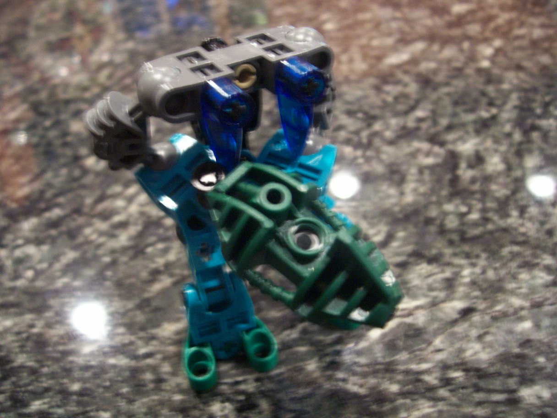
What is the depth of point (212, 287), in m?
0.121
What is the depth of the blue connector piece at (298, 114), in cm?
12.2
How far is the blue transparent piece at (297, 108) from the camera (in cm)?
12.2
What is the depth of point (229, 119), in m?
0.113
